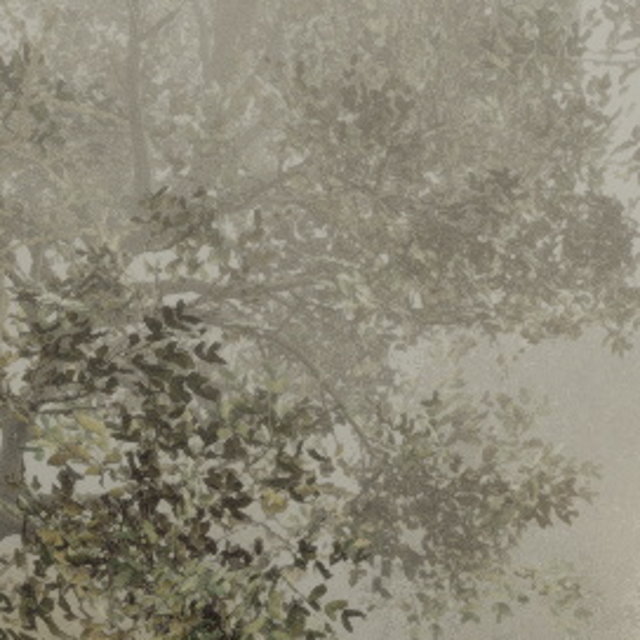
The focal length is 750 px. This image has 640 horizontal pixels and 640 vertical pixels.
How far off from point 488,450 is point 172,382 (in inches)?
215

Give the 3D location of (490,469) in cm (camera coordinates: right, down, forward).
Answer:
(237, 211, 1004)

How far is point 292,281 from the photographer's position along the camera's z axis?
1091cm

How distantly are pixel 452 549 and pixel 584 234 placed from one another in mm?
3977

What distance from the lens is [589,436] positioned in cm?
2465

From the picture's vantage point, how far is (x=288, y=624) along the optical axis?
608 centimetres

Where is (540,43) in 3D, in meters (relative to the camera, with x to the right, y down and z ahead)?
(2.26, -2.69, 8.15)

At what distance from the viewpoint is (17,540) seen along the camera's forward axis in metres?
32.0

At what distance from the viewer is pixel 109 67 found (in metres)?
12.7

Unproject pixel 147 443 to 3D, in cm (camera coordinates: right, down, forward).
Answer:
(-140, 106, 622)

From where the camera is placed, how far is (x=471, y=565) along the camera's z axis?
946 cm

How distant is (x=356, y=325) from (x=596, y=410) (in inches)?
646

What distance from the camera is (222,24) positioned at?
1281cm

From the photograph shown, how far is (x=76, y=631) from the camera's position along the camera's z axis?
19.1m

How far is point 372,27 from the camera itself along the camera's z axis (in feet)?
28.5

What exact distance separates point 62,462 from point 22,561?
1.83 metres

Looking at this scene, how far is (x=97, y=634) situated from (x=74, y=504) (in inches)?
42.0

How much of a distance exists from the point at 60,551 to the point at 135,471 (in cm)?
137
